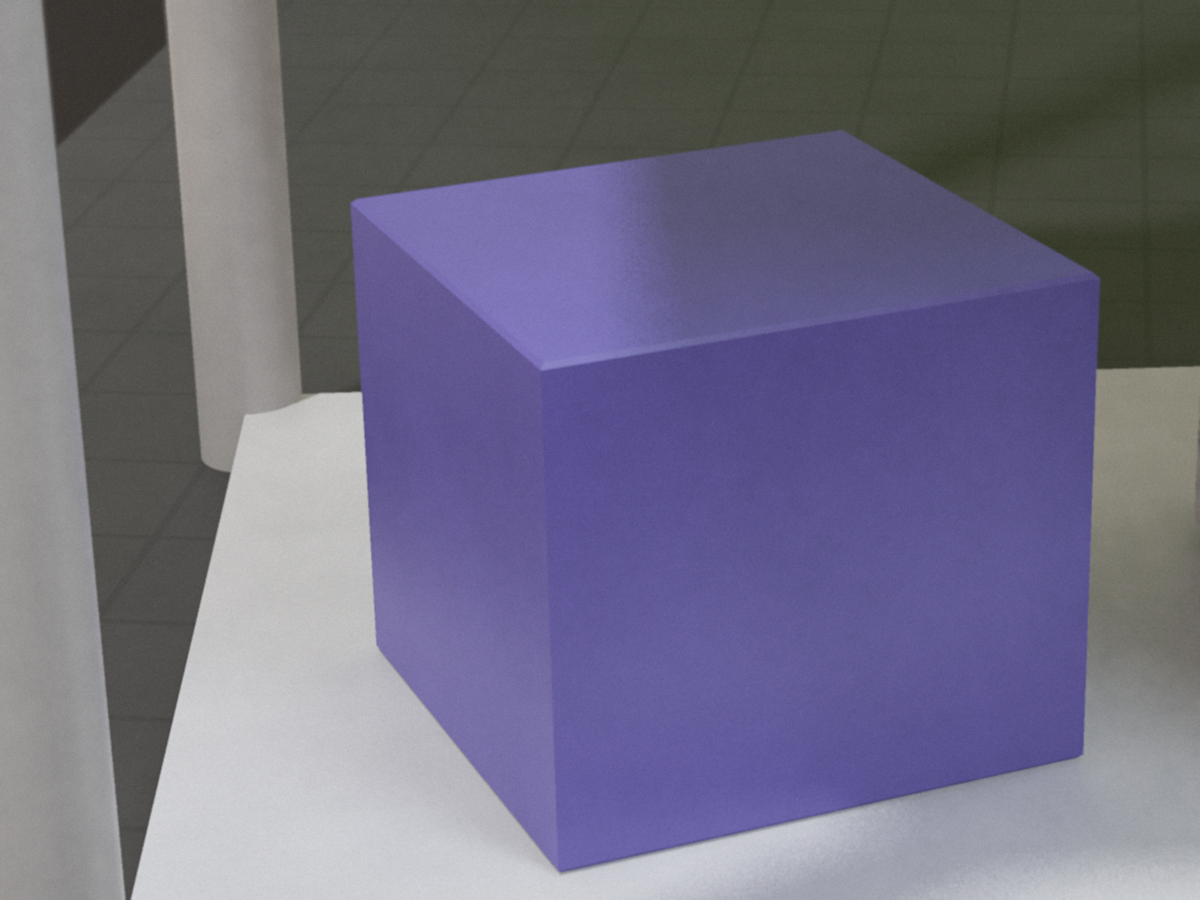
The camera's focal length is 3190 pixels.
**Checking: how far is the box at [726, 486] from pixel [1142, 570], in mm? No need to be exact.**
135 millimetres.

**What's the camera's distance to the box at [726, 486], in mm? No need to be exact.**
461 millimetres.

**the depth at pixel [555, 230], in mm? No need to be exact.**
499 millimetres.

**For this image, is the camera closer to pixel [827, 757] or not, when compared with pixel [1142, 570]? Yes or no?**
Yes.

**distance camera pixel [147, 261]
[mm] No need to be exact.**
788 millimetres.

